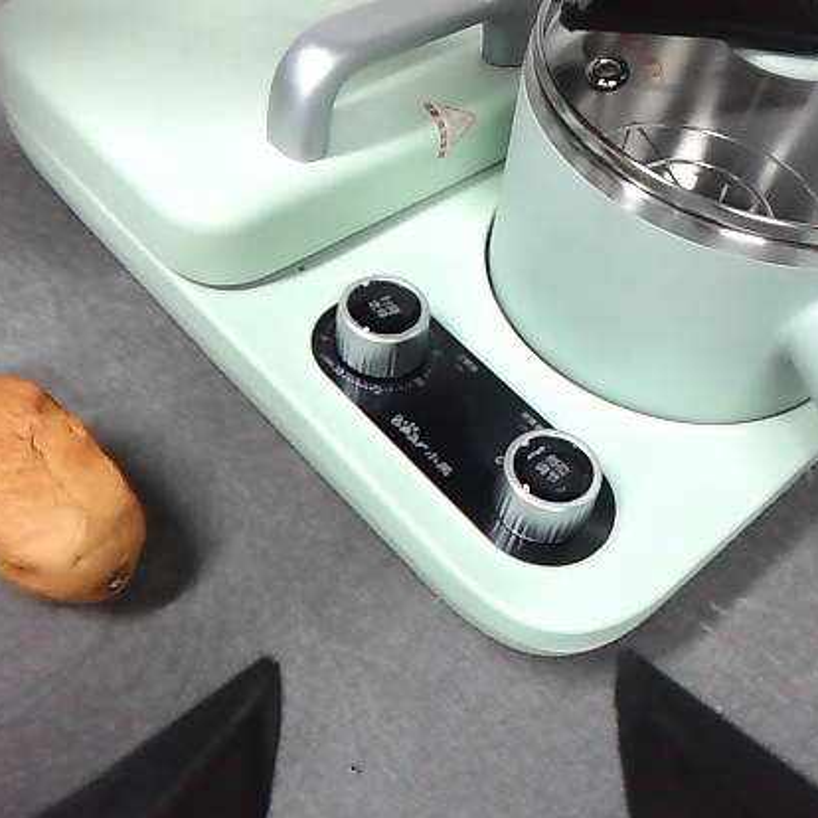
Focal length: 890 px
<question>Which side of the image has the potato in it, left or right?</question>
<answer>left</answer>
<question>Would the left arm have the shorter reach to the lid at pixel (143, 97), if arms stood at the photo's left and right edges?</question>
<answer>yes</answer>
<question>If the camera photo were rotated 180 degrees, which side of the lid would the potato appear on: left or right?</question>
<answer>right</answer>
